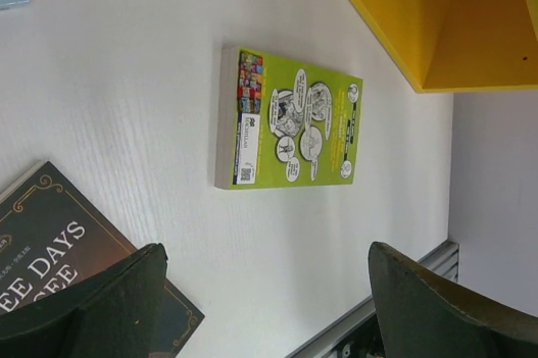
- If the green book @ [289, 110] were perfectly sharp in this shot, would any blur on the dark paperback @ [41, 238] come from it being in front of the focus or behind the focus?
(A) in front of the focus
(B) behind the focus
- (A)
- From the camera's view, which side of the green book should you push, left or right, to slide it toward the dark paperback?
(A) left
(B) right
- (B)
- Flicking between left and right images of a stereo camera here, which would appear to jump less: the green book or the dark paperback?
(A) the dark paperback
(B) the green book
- (B)
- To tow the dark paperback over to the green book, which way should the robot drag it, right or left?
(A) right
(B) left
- (A)
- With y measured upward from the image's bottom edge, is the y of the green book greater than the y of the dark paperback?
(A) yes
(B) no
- (A)
